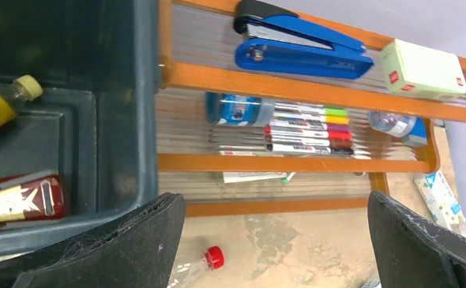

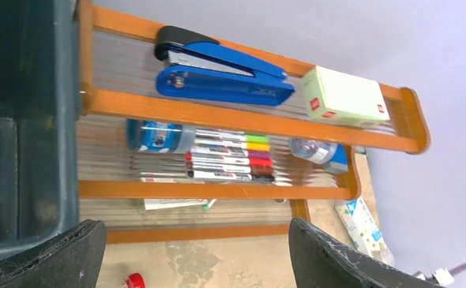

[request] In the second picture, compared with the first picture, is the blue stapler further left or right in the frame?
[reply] Left
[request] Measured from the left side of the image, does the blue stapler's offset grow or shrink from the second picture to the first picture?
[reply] Grow
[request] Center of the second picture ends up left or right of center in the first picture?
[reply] Right
